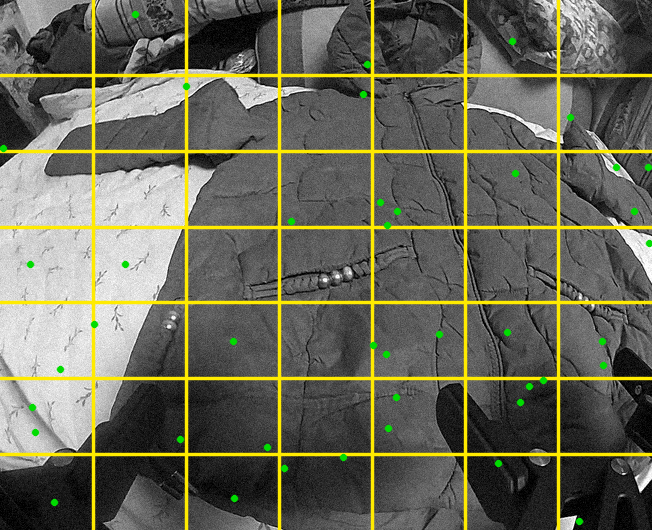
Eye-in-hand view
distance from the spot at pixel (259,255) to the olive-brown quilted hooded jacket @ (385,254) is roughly 10.1 centimetres
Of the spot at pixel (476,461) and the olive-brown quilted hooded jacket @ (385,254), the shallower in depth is the spot at pixel (476,461).
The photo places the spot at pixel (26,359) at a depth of 20.8 centimetres.
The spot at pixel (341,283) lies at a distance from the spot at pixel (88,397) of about 22.3 centimetres.
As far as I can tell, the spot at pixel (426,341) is 20.4 centimetres from the camera.
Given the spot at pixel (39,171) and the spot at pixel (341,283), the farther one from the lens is the spot at pixel (39,171).
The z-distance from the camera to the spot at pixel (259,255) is 26.5 centimetres.
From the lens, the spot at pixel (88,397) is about 19.7 centimetres away.
